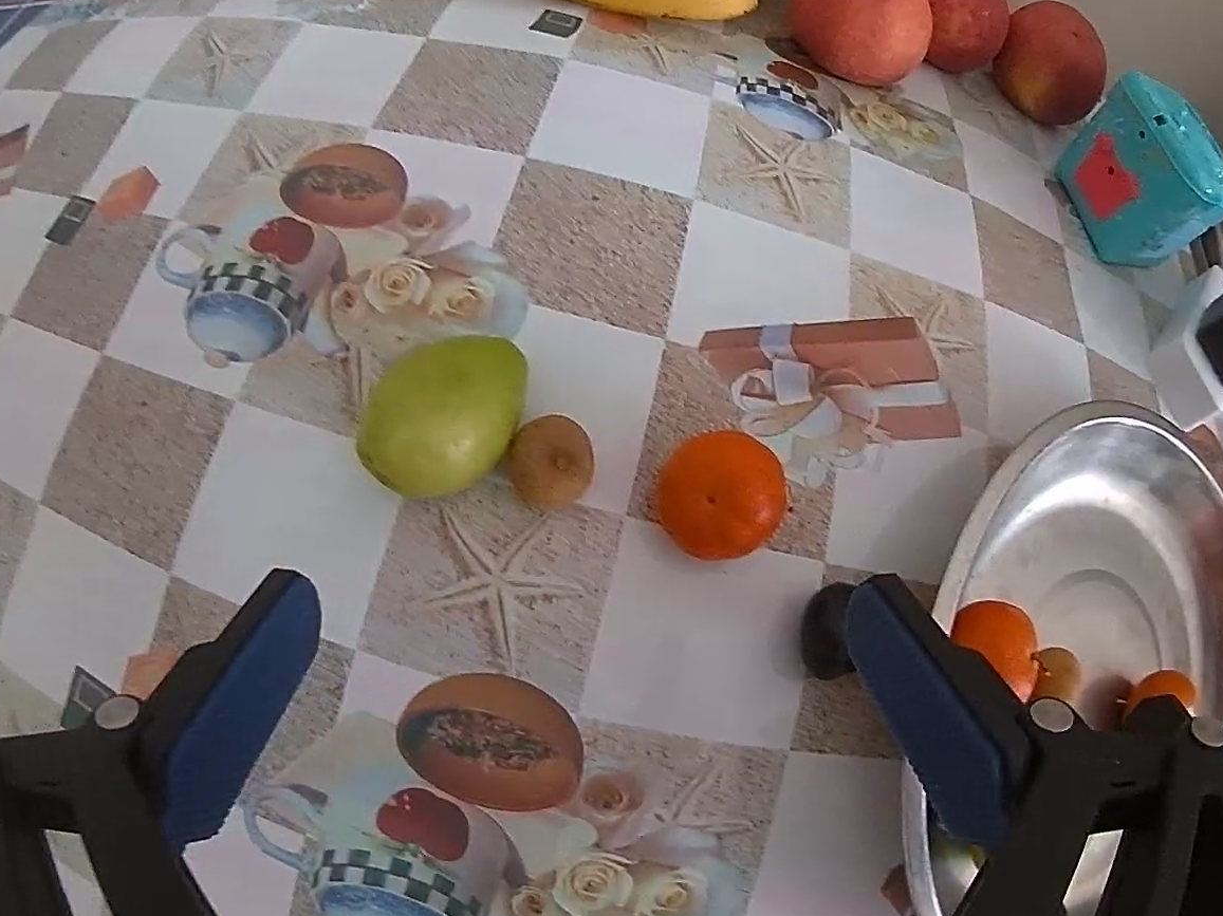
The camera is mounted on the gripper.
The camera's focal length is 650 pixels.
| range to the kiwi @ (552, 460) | 7.0 inches. |
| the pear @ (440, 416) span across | 1.5 inches. |
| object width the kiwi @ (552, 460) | 0.9 inches. |
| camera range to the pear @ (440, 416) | 6.5 inches. |
